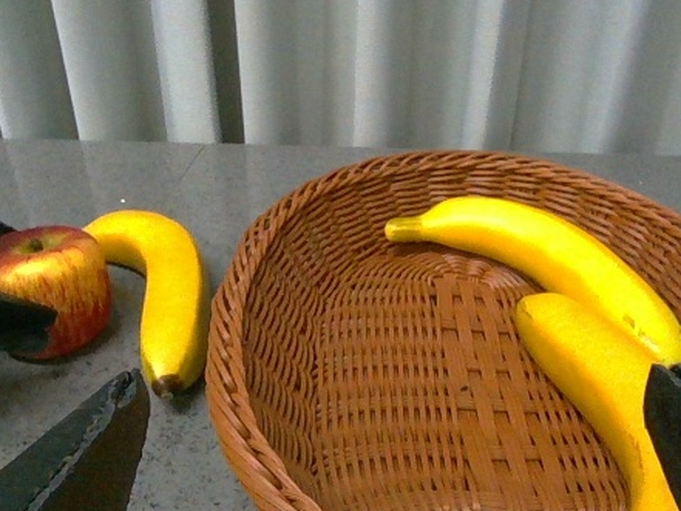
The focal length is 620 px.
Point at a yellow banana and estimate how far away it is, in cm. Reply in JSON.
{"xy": [565, 260], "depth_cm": 35.0}
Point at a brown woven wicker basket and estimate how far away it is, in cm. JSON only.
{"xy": [391, 426], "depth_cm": 28.8}
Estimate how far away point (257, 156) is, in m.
0.61
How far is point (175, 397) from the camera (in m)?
0.32
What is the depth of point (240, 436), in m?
0.21
